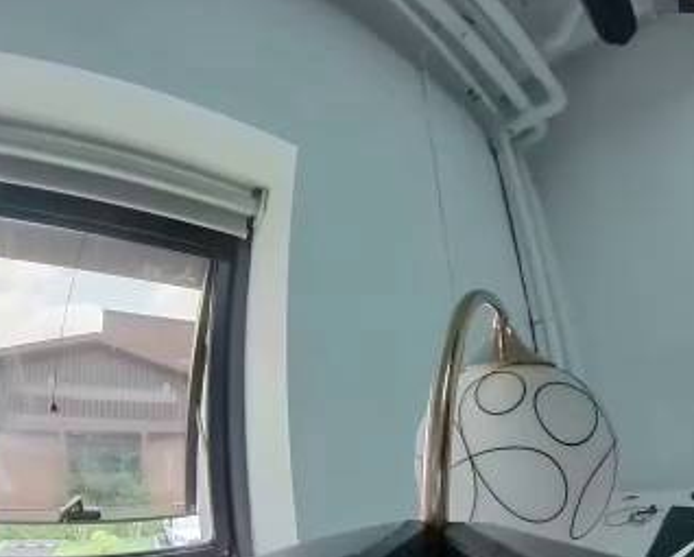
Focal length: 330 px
Estimate the true distance between the spot at pixel (x=692, y=156) and the spot at pixel (x=559, y=243). Give it in metres. Round it.
=> 0.8 m
Estimate the true distance between the spot at pixel (x=524, y=171) and the spot at pixel (x=594, y=138). Give it in metres. Round it.
=> 0.4 m
Estimate the true distance between the spot at pixel (x=474, y=252) and the spot at pixel (x=343, y=81). Give it in metres. Round it.
=> 0.7 m
Is distance camera to the spot at pixel (x=524, y=171) smaller than 4 m? Answer yes or no.
=> yes
Looking at this photo, is the spot at pixel (x=559, y=243) farther from the camera than the spot at pixel (x=474, y=252)? Answer yes or no.
=> yes
How far back is the spot at pixel (x=594, y=138) relative to the spot at pixel (x=343, y=81), as seen by the camera? Give it in metres. Round it.
=> 0.5 m
distance camera the spot at pixel (x=692, y=156)
Give it in metres. Round it.
=> 1.0 m
